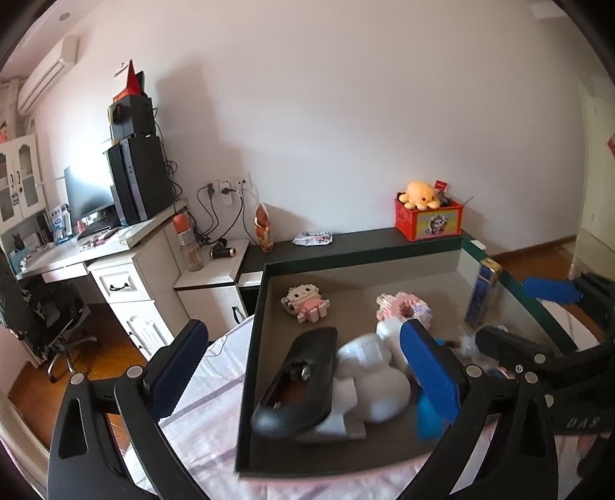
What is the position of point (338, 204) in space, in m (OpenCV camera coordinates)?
(0.187, -0.253, 1.192)

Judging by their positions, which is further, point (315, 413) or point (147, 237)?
point (147, 237)

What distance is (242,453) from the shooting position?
97 mm

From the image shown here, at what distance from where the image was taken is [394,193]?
46.17 inches

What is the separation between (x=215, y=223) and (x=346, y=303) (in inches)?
42.04

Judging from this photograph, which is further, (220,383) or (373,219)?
(373,219)

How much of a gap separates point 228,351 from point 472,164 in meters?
1.54

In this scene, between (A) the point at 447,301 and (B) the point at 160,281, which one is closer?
(A) the point at 447,301

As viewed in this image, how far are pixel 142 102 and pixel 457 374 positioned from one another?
127.9cm

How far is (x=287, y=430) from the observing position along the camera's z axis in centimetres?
9.3

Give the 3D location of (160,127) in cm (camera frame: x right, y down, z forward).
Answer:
(-74.6, -66.5, 95.9)

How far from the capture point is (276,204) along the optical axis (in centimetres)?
118.2

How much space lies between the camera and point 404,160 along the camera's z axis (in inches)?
43.07

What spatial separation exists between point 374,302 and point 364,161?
997 millimetres

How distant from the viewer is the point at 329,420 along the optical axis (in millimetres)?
121

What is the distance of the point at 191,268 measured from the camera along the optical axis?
100.9cm

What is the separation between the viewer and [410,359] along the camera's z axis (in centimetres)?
9.2

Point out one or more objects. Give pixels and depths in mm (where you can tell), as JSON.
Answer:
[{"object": "red box", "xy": [429, 221], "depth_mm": 1013}, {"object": "office chair", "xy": [57, 319]}, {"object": "white desk", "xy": [76, 254]}, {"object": "black case", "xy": [295, 381], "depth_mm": 144}, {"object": "wrapper", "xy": [311, 239], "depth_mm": 1179}, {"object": "snack bag", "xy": [265, 231], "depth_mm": 1124}]
